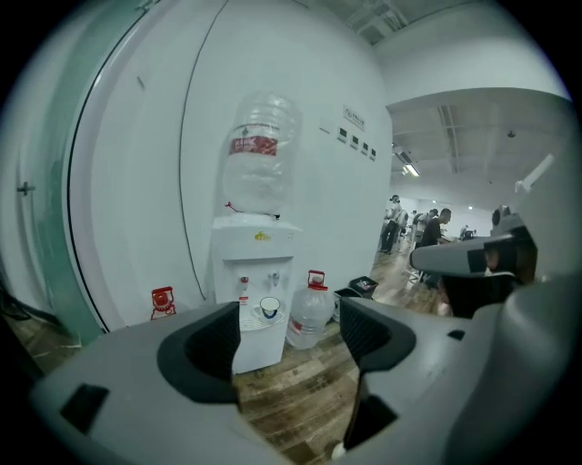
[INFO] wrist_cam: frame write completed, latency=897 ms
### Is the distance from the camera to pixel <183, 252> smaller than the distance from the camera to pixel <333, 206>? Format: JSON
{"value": true}

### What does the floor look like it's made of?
Wood or wood-look planks

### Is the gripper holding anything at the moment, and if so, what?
Nothing, it appears empty

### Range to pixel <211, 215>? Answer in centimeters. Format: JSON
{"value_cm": 55}

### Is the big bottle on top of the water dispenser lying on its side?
No, it is standing upside down on the dispenser.

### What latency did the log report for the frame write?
The log reported a latency of 897 ms.

